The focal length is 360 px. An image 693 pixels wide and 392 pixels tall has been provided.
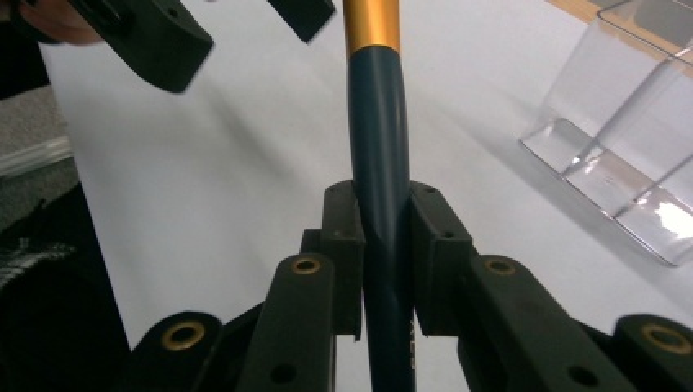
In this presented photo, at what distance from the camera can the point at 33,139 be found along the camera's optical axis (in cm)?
109.3

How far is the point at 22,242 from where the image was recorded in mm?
276

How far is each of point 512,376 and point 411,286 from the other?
0.037 m

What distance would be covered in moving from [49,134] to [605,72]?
1.416 metres

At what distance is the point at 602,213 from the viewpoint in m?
0.241

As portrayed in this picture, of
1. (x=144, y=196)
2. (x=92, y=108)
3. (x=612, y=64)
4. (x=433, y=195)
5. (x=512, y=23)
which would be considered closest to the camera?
(x=433, y=195)

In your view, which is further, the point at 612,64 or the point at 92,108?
the point at 92,108

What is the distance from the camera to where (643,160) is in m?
0.204

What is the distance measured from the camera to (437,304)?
0.076 m

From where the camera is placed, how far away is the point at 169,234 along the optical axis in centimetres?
21.8

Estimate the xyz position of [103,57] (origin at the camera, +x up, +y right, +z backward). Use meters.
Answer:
(0.121, -0.213, -0.311)

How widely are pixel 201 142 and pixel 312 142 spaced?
82mm

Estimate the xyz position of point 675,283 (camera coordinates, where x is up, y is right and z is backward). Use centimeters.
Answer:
(-5.3, 19.9, -21.3)

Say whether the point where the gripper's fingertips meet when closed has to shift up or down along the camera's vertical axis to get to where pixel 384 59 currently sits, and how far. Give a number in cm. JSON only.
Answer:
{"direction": "up", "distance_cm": 4.1}

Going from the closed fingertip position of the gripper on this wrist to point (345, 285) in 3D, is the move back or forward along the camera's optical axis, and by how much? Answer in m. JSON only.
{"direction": "back", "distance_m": 0.038}

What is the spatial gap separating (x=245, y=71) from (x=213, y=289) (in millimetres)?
199

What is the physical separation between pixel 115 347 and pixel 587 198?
33.9cm

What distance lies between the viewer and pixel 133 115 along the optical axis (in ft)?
0.902

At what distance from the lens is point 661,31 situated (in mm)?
216

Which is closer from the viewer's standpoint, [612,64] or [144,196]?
[612,64]

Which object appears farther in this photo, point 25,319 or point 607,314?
point 25,319

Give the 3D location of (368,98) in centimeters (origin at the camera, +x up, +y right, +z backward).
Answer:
(2.4, 0.6, -8.7)

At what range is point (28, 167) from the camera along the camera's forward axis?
103.3cm

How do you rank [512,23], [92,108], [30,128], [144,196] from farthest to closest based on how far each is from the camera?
[30,128]
[512,23]
[92,108]
[144,196]

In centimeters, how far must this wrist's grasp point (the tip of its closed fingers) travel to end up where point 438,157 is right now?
16.7

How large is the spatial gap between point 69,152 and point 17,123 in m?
0.235

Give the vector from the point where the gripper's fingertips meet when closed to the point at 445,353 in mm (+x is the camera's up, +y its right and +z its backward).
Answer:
(-76, 43, -73)
